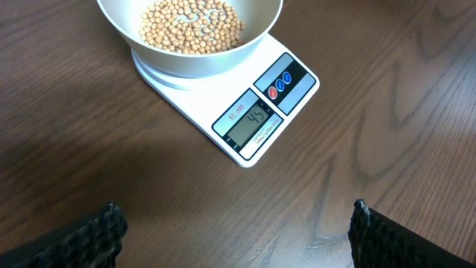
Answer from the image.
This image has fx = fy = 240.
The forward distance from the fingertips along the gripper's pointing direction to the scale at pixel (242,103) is 19.0cm.
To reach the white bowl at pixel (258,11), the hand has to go right.
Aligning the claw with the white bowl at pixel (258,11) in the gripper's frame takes 2.0cm right and 7.6cm up.
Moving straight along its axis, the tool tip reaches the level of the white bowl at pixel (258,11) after 21.8cm.
